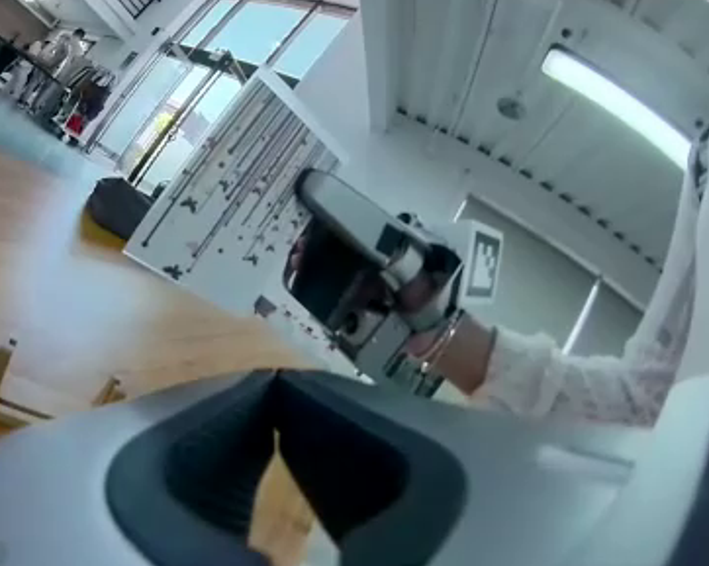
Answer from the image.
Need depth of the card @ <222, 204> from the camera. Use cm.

15.7 cm.

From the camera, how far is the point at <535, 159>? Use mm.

2589 mm.

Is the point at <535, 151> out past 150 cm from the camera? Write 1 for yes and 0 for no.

1

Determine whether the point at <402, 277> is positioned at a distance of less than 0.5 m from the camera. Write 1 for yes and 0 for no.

1

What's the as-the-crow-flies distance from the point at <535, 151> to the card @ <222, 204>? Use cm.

312.7 cm.

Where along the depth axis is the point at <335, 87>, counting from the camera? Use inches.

118.5 in.

